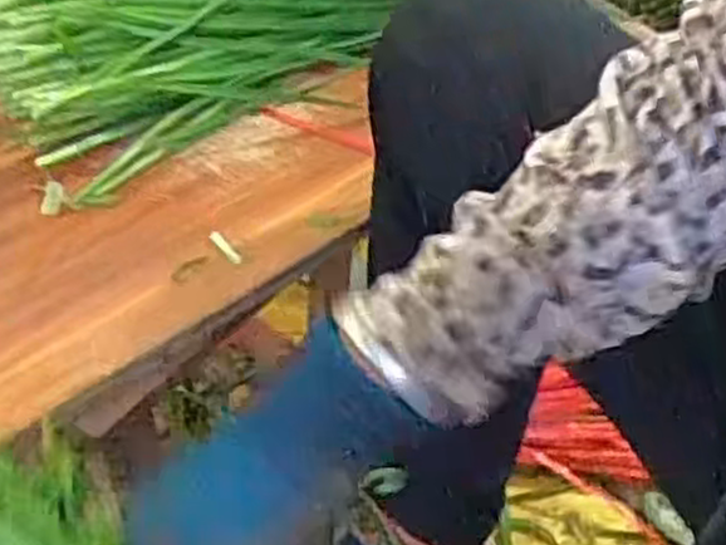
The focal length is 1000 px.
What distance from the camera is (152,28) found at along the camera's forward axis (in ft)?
1.979

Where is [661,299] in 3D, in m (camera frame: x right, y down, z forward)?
(0.108, 0.010, 0.356)

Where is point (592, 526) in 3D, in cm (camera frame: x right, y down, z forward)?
(17.8, 19.7, 76.7)

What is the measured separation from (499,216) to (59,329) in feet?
0.911

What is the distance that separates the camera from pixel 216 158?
0.608m

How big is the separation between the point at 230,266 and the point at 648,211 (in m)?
0.281

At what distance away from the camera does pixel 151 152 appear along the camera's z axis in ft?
1.981

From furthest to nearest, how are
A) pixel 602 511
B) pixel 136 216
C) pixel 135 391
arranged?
1. pixel 602 511
2. pixel 136 216
3. pixel 135 391

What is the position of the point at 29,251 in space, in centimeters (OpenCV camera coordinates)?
(-18.1, -1.1, 55.8)

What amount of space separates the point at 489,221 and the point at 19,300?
29.8cm

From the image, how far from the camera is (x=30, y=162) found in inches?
23.17

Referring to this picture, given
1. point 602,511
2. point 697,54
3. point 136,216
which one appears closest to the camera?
point 697,54

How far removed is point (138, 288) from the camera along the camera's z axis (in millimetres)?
553

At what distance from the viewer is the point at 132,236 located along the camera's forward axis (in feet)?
1.888

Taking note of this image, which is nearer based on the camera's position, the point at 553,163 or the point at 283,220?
the point at 553,163

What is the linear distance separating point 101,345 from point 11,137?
0.149 metres

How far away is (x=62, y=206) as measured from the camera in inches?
22.65

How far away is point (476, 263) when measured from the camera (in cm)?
33.8

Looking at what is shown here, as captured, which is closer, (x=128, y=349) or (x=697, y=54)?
(x=697, y=54)

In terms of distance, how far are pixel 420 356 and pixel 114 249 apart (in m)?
0.284

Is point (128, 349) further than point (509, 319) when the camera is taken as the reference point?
Yes

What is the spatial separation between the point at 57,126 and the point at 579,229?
0.360 m

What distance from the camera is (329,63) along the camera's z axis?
64.2 centimetres
